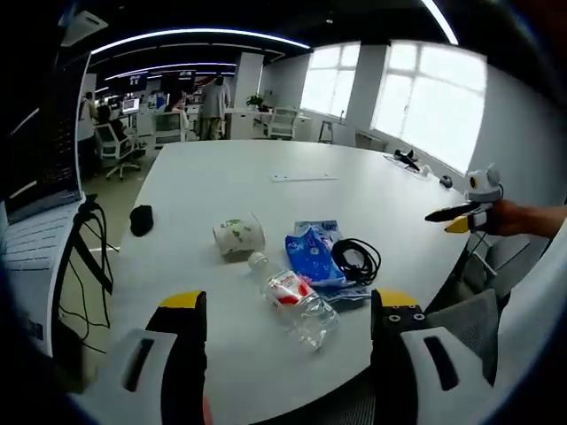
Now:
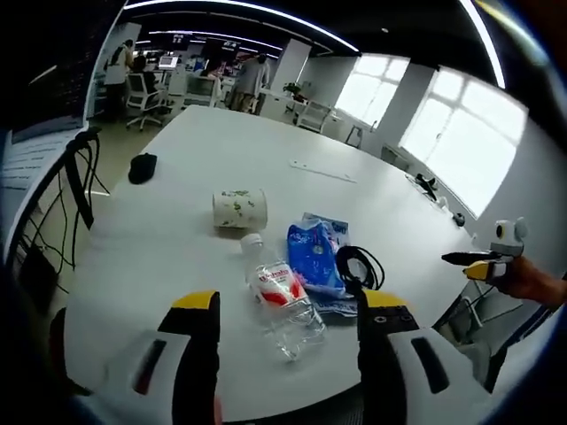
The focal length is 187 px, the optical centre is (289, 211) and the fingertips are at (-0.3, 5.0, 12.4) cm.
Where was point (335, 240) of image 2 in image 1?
[328, 238]
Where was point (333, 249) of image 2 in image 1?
[328, 246]
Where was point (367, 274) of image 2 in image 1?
[364, 259]
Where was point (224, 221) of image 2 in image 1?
[229, 249]
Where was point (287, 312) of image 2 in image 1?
[302, 308]
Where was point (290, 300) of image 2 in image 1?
[301, 298]
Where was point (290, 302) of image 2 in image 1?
[301, 300]
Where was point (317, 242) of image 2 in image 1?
[312, 244]
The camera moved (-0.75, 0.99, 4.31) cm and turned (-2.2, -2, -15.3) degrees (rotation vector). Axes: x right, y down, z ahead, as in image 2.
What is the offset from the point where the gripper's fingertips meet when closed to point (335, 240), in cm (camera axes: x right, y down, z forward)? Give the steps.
In image 1: (328, 238)
Lens distortion: small
Corrected for the turn = (328, 238) rotated by (2.2, 2, 15.3) degrees = (327, 241)
Shift in x = 327 − 335 = -8 px, too small to triangulate
Estimated depth ≈ 35.2 cm
Right of the camera ≈ 8.9 cm
Down from the camera ≈ 5.7 cm
From the fingertips = (right, down, depth) − fingertips = (8.9, 5.7, 35.2) − (-0.3, 5.0, 12.4) = (9.2, 0.7, 22.8) cm
Between the fingers? no
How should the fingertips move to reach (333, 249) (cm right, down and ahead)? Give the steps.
In image 1: (328, 246)
Lens distortion: small
Corrected for the turn = (328, 246) rotated by (2.2, 2, 15.3) degrees = (325, 249)
Shift in x = 325 − 333 = -8 px, too small to triangulate
Estimated depth ≈ 30.5 cm
Right of the camera ≈ 7.5 cm
Down from the camera ≈ 6.4 cm
From the fingertips = (right, down, depth) − fingertips = (7.5, 6.4, 30.5) − (-0.3, 5.0, 12.4) = (7.8, 1.4, 18.1) cm
Between the fingers? no
